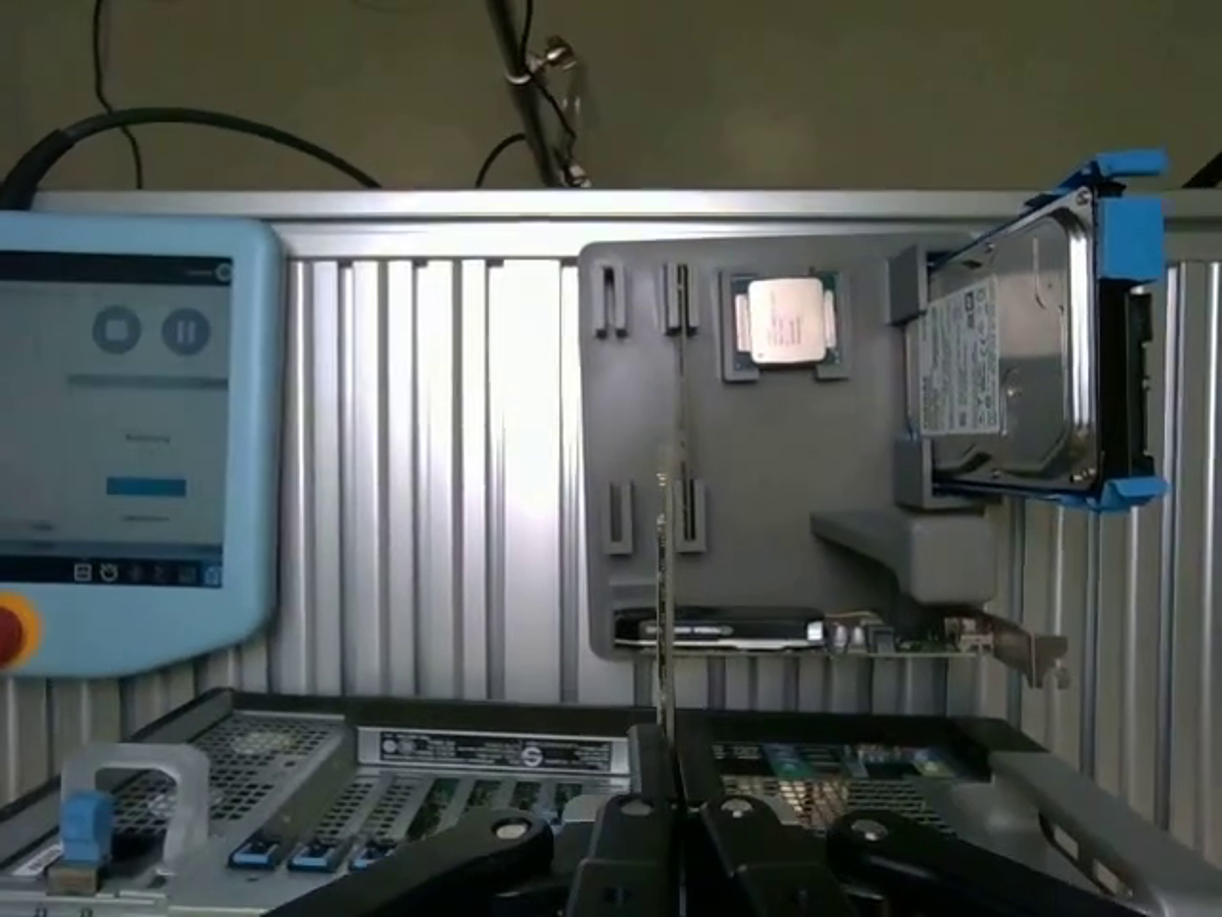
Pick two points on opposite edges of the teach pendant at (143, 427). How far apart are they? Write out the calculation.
Actual size: about 22.1 cm
Edge pixels: (143, 216), (143, 669)
Size in pixels = 669 - 216 = 453 px
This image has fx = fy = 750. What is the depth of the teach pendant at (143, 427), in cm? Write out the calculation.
Distance = focal length * actual size / size in pixels = 750 * 22.1 / 453 = 36.6 cm
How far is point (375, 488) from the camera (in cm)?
39.8
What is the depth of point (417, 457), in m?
0.40
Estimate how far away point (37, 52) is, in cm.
123.8
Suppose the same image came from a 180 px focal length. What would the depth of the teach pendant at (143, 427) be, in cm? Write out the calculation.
Distance = focal length * actual size / size in pixels = 180 * 22.1 / 453 = 8.8 cm
